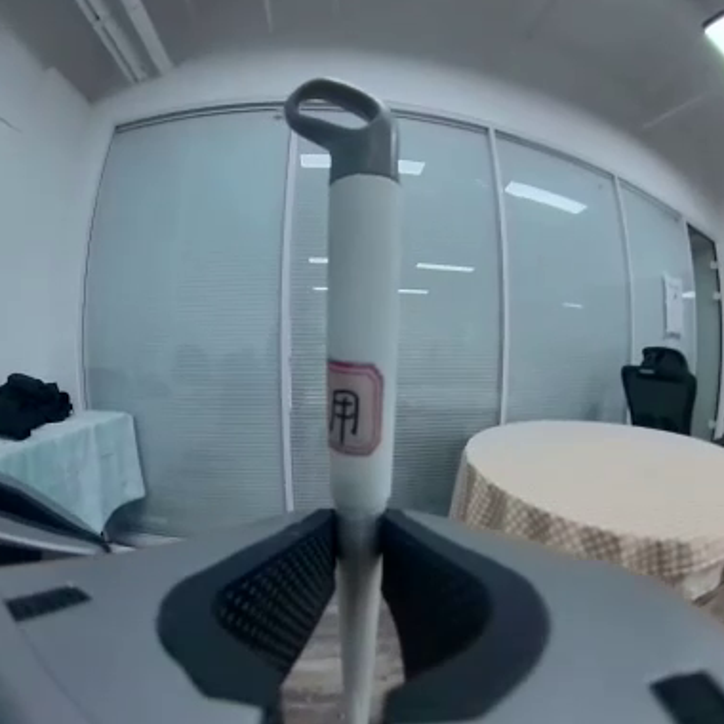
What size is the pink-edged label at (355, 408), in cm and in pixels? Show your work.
Physical size ≈ 3.0 cm
Edge pixels: (355, 364), (355, 454)
Size in pixels = 454 - 364 = 90 px
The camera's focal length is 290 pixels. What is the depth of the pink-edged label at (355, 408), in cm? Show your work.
Depth = focal length * physical size / size in pixels = 290 * 3.0 / 90 = 9.7 cm
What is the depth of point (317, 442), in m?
1.308
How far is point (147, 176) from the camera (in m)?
1.098
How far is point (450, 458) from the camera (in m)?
1.400
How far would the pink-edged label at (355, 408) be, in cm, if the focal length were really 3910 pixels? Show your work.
Depth = focal length * physical size / size in pixels = 3910 * 3.0 / 90 = 130.3 cm
